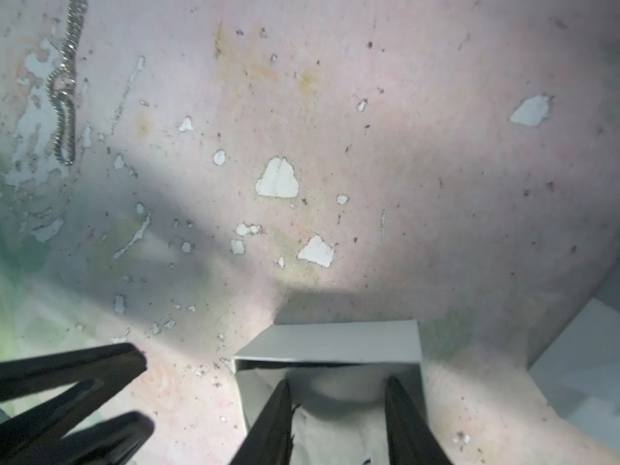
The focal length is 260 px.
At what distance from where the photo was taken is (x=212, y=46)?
0.128 m

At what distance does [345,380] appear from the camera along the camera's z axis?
0.293 feet

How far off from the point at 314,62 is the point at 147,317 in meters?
0.159

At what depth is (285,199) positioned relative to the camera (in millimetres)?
124

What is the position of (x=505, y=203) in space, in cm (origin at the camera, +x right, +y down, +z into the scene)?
(7.4, -1.0, 9.3)

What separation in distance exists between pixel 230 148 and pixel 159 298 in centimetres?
9.2

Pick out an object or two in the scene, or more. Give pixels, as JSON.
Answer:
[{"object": "box wall", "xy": [331, 341]}]

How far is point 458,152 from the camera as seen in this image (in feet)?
0.319

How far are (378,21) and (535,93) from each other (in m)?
0.063

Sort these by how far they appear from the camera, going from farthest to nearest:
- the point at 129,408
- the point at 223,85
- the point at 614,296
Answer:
the point at 129,408
the point at 223,85
the point at 614,296

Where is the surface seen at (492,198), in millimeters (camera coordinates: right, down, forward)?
(70, -12, 95)

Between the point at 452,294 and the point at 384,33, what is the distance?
0.101 metres

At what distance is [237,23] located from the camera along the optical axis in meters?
0.123

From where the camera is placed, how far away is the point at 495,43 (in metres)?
0.090

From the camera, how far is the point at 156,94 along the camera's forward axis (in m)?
0.142

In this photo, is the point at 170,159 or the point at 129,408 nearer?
the point at 170,159

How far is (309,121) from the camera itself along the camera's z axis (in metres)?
0.116

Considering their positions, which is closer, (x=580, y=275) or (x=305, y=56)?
(x=580, y=275)
